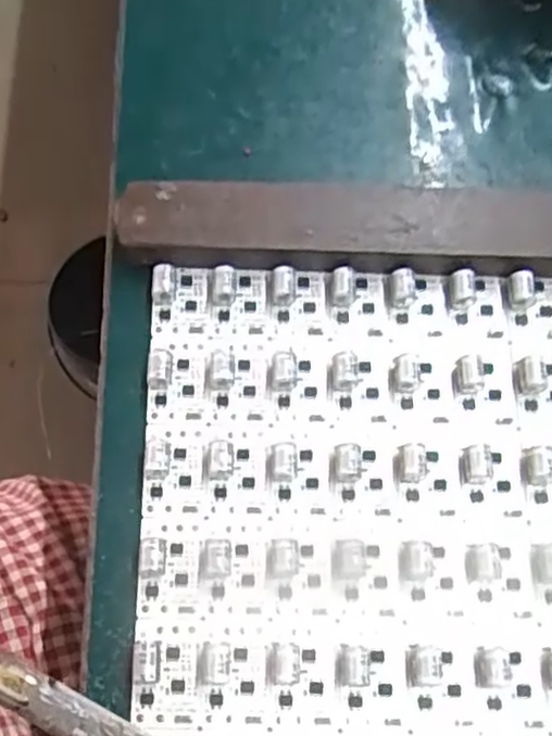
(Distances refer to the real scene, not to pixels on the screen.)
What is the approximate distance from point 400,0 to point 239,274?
0.176 meters

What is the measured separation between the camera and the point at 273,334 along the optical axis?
0.326 m

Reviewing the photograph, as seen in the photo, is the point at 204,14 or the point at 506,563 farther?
the point at 204,14

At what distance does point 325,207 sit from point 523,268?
0.289ft

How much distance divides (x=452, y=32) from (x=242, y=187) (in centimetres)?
14.8

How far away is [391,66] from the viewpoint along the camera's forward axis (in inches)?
15.57

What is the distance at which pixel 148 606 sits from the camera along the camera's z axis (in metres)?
0.270

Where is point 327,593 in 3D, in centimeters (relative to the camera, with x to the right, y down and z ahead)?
(2.0, 8.7, 27.7)

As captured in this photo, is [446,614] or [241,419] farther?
[241,419]

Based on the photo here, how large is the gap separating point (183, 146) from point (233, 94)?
37 mm

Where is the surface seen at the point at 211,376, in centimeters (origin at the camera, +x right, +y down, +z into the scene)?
(-2.7, 0.5, 30.8)

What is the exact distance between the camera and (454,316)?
333mm

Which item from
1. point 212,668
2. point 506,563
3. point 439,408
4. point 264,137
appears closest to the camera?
point 212,668

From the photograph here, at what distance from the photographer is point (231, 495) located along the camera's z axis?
291 mm

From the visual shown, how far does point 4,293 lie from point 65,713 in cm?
104.5

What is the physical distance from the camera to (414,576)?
27.5cm

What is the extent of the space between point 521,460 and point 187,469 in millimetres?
135

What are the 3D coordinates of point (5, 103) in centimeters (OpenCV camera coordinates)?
(-49.1, -46.7, 142.9)

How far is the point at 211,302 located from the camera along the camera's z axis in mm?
327

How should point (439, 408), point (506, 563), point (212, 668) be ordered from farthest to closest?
point (439, 408)
point (506, 563)
point (212, 668)

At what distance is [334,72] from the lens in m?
0.391

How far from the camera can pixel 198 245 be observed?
0.327 meters
